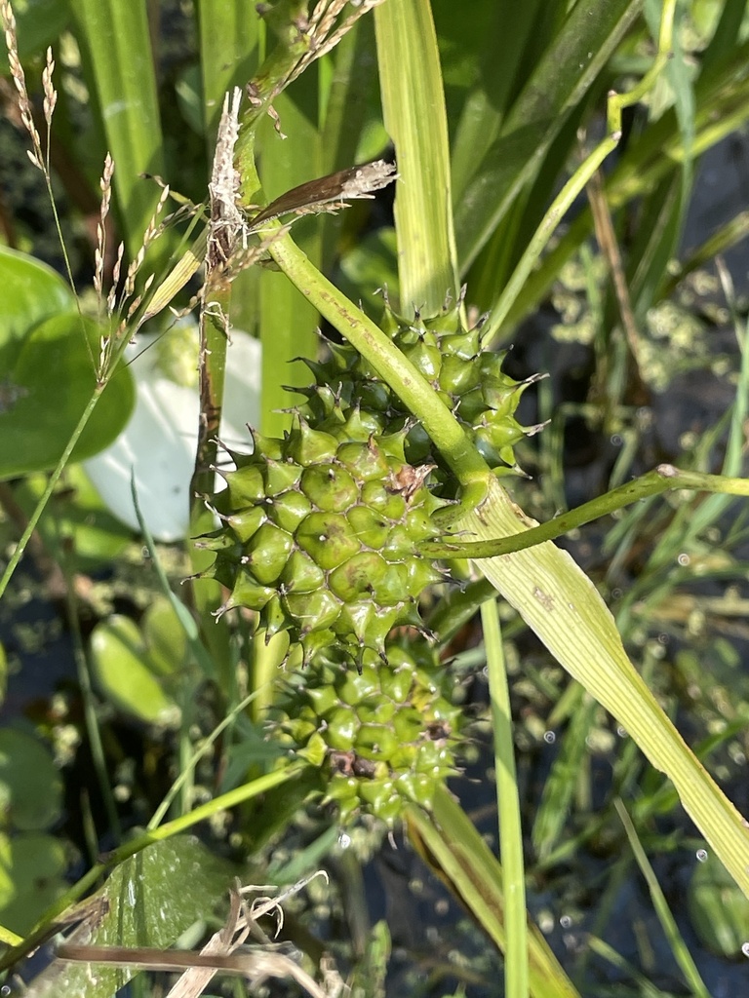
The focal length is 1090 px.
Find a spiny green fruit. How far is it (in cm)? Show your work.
Pixel: (327, 533)
Edge pixels: (331, 409), (331, 645)
Apparent size = 645 - 409 = 236 px
Real size ≈ 2.2 cm
Distance = focal length × real size / apparent size = 1090 × 2.2 / 236 = 10.2 cm
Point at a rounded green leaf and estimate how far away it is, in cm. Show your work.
Pixel: (130, 671)
Edge pixels: (100, 624), (163, 724)
Apparent size = √((163 - 100)² + (724 - 624)²) = 118 px
Real size ≈ 2.2 cm
Distance = focal length × real size / apparent size = 1090 × 2.2 / 118 = 20.3 cm
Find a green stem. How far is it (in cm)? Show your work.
Pixel: (382, 360)
Edge pixels: (266, 227), (485, 489)
Apparent size = √((485 - 266)² + (489 - 227)²) = 341 px
Real size ≈ 3.2 cm
Distance = focal length × real size / apparent size = 1090 × 3.2 / 341 = 10.2 cm
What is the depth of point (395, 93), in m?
0.13
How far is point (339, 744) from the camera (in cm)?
12.9
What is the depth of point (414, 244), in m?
0.14
